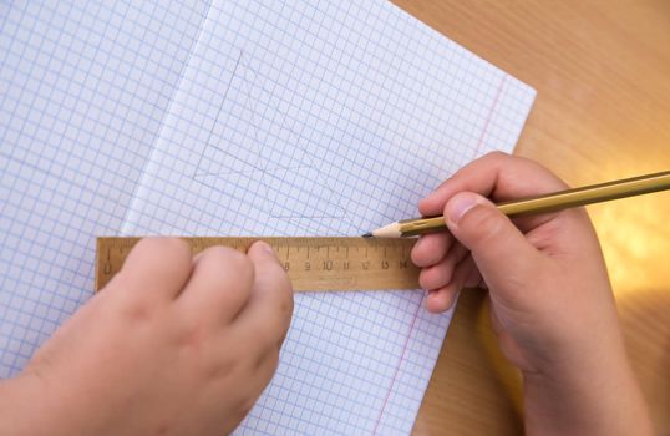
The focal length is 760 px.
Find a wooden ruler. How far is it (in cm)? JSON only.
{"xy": [303, 262], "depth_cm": 35.2}
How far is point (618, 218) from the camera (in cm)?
41.2
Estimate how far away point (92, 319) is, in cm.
27.7
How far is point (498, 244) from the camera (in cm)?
32.4
